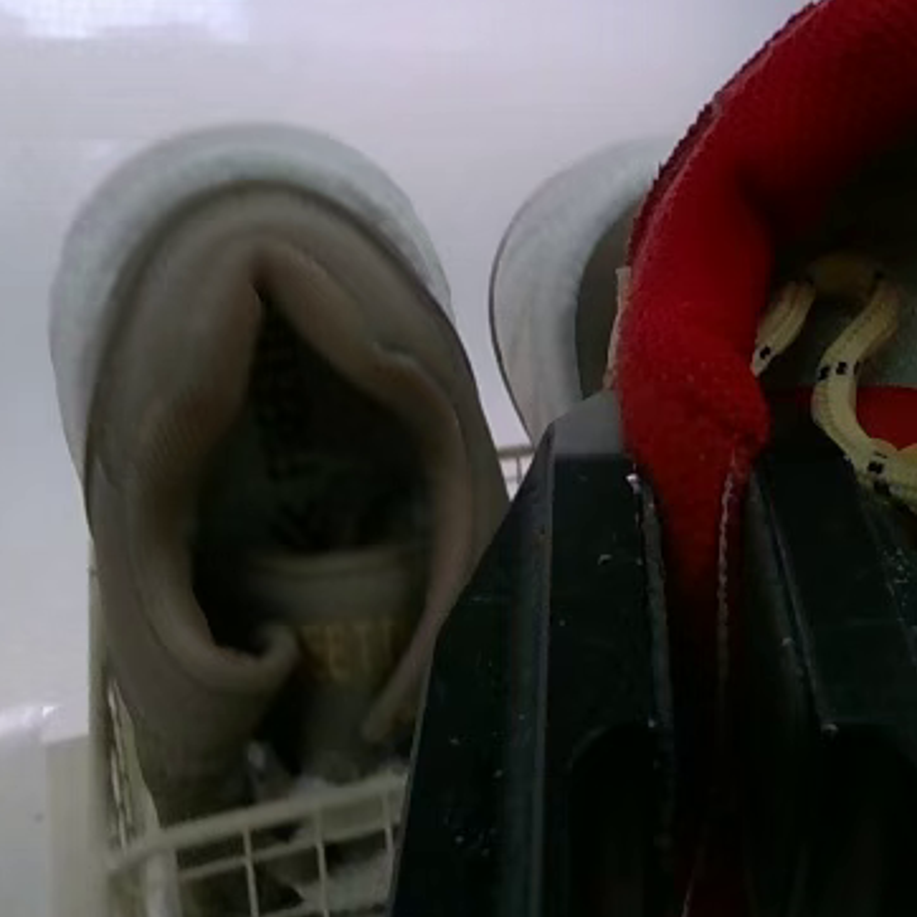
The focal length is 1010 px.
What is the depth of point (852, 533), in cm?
6.7
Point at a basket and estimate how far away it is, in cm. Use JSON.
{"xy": [295, 872], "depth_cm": 19.8}
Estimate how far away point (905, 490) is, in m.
0.082
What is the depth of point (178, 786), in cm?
19.8
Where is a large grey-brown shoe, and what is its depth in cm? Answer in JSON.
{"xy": [310, 606], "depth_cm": 20.0}
